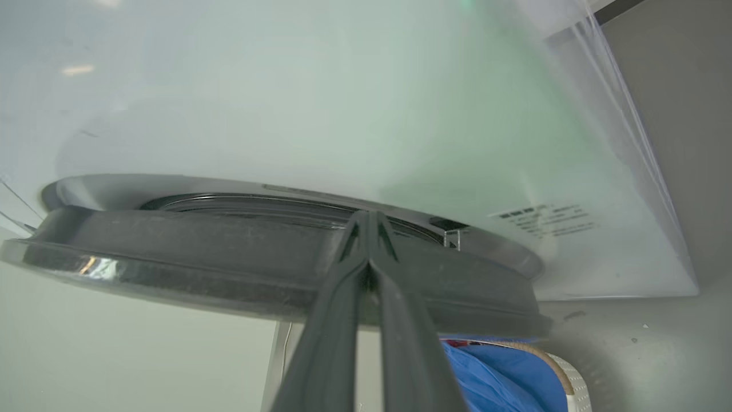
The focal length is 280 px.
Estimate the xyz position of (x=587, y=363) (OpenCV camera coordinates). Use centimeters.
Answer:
(39.6, 28.3, 47.8)

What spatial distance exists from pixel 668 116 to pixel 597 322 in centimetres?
39.7

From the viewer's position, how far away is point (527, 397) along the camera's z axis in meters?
0.44

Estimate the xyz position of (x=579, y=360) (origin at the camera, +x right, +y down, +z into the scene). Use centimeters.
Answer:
(38.8, 28.3, 48.7)

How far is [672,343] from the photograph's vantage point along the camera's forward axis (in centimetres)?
40.3

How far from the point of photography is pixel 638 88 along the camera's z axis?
53.4cm

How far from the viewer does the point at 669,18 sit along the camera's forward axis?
0.52 metres

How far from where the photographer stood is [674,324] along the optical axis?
1.339ft

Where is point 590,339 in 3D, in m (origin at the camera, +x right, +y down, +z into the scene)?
(0.405, 0.243, 0.485)

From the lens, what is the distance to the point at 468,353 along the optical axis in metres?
0.50

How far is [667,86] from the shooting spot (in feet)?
1.63

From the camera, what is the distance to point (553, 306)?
0.54 metres

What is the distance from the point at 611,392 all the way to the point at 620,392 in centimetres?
1.3

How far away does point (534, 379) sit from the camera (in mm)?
458
